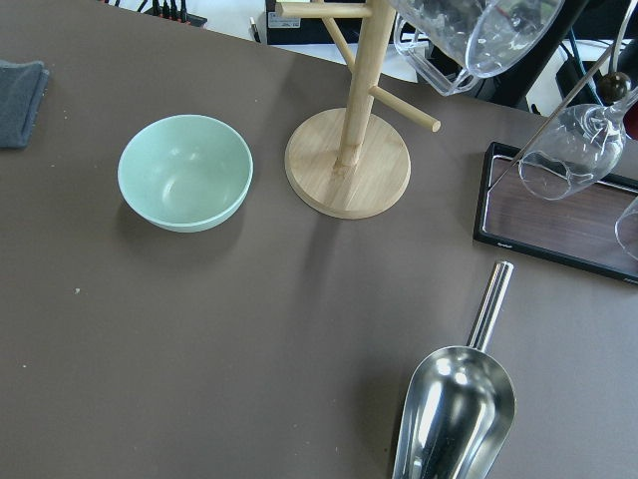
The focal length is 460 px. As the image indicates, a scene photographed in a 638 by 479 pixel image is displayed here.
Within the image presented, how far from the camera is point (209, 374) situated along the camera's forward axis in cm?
44.5

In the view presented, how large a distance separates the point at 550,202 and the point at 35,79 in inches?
25.08

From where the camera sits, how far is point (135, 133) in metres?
0.550

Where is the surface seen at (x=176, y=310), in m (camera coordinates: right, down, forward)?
(-0.145, 0.074, 0.467)

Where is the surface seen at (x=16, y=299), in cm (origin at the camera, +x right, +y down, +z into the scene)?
(-30.3, 6.2, 45.9)

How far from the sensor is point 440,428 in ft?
1.381

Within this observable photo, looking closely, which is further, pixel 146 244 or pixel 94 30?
pixel 94 30

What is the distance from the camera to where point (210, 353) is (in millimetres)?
453

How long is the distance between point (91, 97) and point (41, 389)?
344 mm

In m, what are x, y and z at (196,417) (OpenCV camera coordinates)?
(-0.115, 0.167, 0.428)

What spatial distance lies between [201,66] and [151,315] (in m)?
0.331

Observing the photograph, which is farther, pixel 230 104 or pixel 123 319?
pixel 230 104

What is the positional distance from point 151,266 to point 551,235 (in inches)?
17.58

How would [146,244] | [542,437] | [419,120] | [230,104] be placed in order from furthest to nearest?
1. [230,104]
2. [146,244]
3. [542,437]
4. [419,120]

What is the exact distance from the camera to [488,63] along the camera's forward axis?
27.6 centimetres

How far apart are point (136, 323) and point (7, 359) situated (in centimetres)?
12.0

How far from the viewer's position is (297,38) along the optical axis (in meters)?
0.752

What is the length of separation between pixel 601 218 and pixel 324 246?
331mm

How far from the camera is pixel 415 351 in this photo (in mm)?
469

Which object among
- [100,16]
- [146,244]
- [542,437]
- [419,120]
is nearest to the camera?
[419,120]

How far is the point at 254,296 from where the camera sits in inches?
18.89

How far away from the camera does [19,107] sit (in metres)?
0.536

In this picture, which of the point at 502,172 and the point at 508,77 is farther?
the point at 508,77
